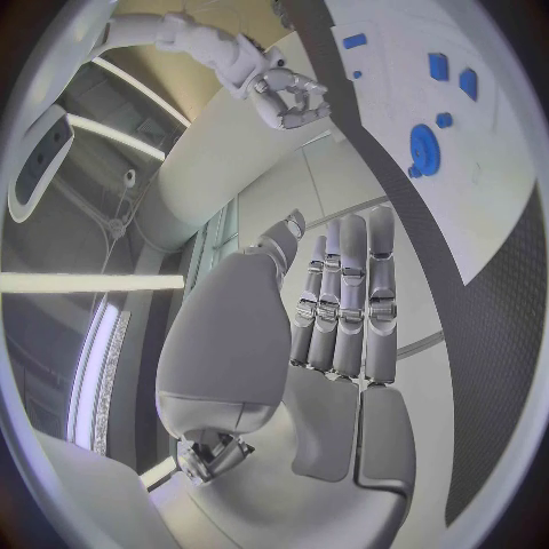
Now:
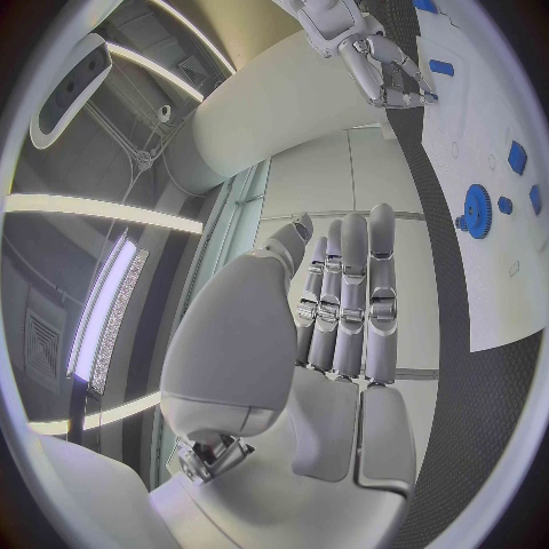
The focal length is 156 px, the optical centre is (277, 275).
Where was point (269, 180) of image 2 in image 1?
[240, 217]
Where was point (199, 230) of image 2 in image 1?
[181, 284]
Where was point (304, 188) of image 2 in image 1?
[273, 214]
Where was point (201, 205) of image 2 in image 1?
[180, 259]
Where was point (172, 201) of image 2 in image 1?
[150, 263]
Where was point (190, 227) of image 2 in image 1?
[172, 283]
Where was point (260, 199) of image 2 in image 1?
[235, 238]
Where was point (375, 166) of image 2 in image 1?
[334, 170]
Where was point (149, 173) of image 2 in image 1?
[123, 240]
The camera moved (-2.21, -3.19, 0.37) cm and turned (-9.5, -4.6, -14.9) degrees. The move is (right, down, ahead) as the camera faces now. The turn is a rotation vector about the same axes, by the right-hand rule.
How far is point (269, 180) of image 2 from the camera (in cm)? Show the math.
Same point in image 1: (240, 217)
Lens distortion: too large to triangulate
Depth ≈ 158.7 cm
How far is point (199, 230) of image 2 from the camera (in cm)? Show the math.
Same point in image 1: (181, 284)
Lens distortion: too large to triangulate
Depth ≈ 135.9 cm
